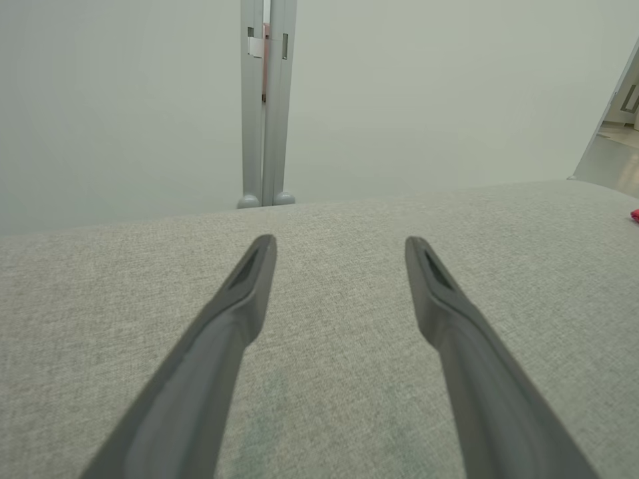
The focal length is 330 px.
Report the depth value at point 88,175. Measure in millimeters. ~467 millimetres
Find the depth of point 16,257. Measure in millimeters. ~191 millimetres
Compute the norm of the vector from point 16,257 to point 302,259. Measure in millimeters. ~170 millimetres
Estimate the real-world distance between point 422,209 and point 88,175. Measure in millimeters. ~464 millimetres
Order point 422,209 and point 2,203 by distance to the camera: which is closest? point 422,209
